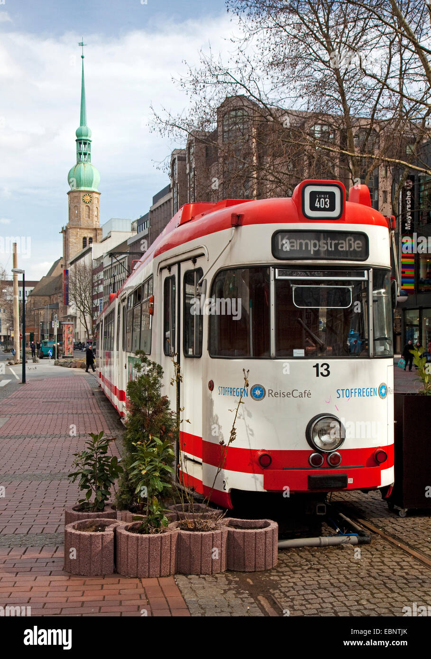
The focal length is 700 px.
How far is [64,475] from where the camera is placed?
9859mm

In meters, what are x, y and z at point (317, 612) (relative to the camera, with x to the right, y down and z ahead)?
(0.68, 1.89, 4.69)

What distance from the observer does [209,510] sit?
5938 mm

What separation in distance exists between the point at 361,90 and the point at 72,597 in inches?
595

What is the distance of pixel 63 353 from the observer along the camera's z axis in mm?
66062

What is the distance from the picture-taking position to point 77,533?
213 inches

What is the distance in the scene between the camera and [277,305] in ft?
20.2

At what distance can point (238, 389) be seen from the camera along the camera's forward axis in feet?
20.6

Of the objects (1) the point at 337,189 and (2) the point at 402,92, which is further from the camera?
(2) the point at 402,92

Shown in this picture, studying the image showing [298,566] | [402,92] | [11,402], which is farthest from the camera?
[11,402]

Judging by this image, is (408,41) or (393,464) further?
(408,41)

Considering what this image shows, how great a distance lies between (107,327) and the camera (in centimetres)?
2177

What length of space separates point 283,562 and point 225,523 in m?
0.60

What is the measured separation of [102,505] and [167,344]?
2.55m

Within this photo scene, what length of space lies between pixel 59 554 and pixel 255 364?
234cm

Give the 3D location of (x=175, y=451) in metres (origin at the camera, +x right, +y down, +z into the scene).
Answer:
(-0.39, 1.18, 6.80)

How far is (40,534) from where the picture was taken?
6.71 metres

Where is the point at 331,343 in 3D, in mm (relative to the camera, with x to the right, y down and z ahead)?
(1030, 120, 6250)

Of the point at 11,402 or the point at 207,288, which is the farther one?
the point at 11,402

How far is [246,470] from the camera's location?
6.12 m

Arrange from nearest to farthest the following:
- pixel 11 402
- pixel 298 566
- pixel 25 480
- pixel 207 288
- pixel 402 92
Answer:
pixel 298 566, pixel 207 288, pixel 25 480, pixel 402 92, pixel 11 402

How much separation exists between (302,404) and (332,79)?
13364 mm
